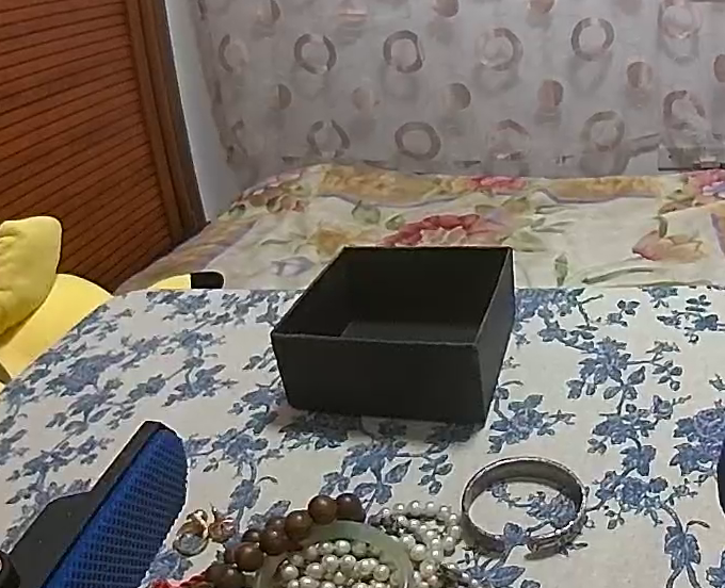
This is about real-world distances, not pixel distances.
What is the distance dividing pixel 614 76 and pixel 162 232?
151.3 cm

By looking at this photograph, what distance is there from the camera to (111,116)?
1312 millimetres

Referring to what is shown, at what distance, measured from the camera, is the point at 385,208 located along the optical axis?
5.005ft

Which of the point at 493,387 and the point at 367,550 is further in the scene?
the point at 493,387

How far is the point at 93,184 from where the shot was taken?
1.267m

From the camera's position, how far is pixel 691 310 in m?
0.434

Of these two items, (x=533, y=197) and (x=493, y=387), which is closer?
(x=493, y=387)

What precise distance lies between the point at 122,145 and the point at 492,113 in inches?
51.62

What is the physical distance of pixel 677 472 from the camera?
0.995 feet

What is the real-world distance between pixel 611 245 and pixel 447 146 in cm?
117.9

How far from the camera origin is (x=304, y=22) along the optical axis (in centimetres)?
220.1

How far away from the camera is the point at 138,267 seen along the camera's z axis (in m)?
1.417

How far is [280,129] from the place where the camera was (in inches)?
95.07

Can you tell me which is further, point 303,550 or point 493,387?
point 493,387

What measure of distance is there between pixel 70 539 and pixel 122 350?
0.472 m

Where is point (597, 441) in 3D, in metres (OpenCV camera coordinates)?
(0.127, 0.083, 0.341)

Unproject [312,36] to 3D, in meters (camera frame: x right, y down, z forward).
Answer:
(-0.194, -0.910, 2.218)
